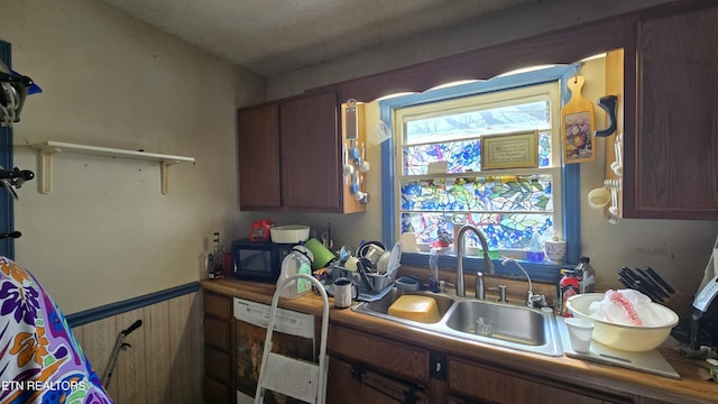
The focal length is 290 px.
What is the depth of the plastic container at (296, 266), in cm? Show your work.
Opposite edges: (296, 245), (294, 297)
Actual size ≈ 30.2 cm
Apparent size = √((296 − 294)² + (297 − 245)²) = 52 px
Distance from the camera = focal length × actual size ÷ apparent size = 290 × 30.2 ÷ 52 = 168.4 cm
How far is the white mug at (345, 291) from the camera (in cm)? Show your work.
Opposite edges: (344, 277), (344, 308)
Actual size ≈ 16.2 cm
Apparent size = 308 − 277 = 31 px
Distance from the camera = focal length × actual size ÷ apparent size = 290 × 16.2 ÷ 31 = 151.5 cm
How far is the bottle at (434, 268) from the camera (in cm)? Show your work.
Opposite edges: (433, 249), (433, 292)
Actual size ≈ 26.1 cm
Apparent size = 292 − 249 = 43 px
Distance from the camera = focal length × actual size ÷ apparent size = 290 × 26.1 ÷ 43 = 176.0 cm
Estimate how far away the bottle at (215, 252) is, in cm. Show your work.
Opposite edges: (215, 232), (215, 279)
Actual size ≈ 34.3 cm
Apparent size = 279 − 232 = 47 px
Distance from the camera = focal length × actual size ÷ apparent size = 290 × 34.3 ÷ 47 = 211.6 cm
